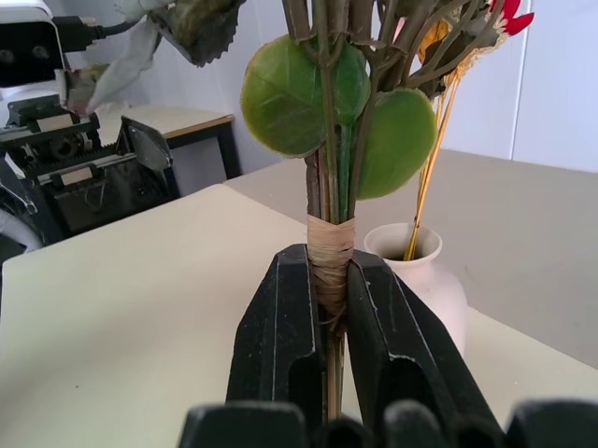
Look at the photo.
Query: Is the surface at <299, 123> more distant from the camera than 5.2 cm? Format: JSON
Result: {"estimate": true}
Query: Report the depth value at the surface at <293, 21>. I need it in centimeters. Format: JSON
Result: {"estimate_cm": 7.9}
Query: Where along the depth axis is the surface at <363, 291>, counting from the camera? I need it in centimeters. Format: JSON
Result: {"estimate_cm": 7.4}
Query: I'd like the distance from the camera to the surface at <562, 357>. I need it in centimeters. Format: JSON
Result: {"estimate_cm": 29.9}
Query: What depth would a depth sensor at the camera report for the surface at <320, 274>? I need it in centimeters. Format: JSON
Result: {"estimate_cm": 8.6}
